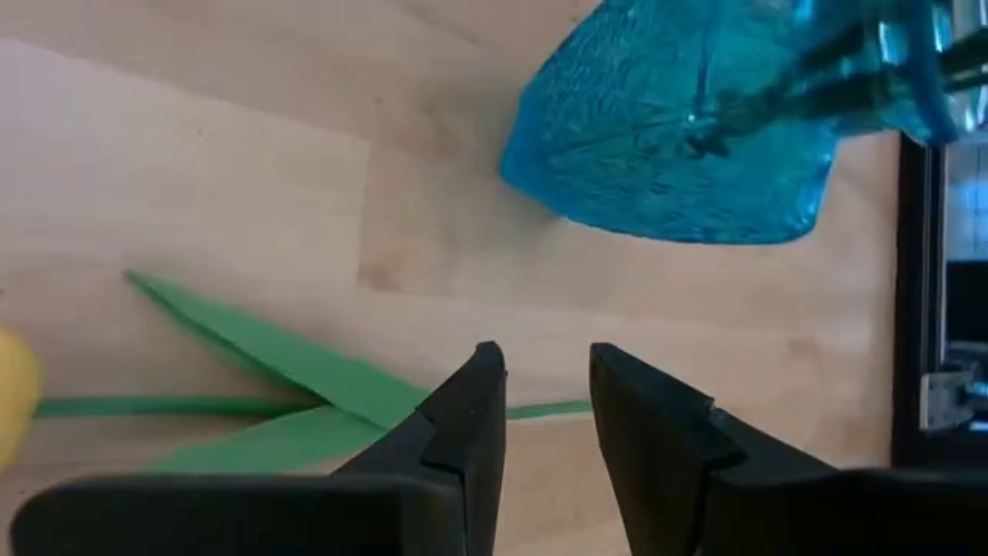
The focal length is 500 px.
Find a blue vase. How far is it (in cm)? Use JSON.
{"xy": [695, 101], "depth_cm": 12.4}
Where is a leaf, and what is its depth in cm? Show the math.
Pixel: (337, 377)
Edges: (261, 366), (279, 330)
Size in the image = √((279 − 261)² + (366 − 330)²) = 40 px
Actual size ≈ 1.1 cm
Depth = focal length × actual size / size in the image = 500 × 1.1 / 40 = 13.8 cm
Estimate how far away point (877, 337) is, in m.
0.434
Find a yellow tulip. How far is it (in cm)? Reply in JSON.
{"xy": [19, 363], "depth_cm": 9.6}
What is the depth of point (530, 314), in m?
0.200
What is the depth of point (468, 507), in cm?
6.5
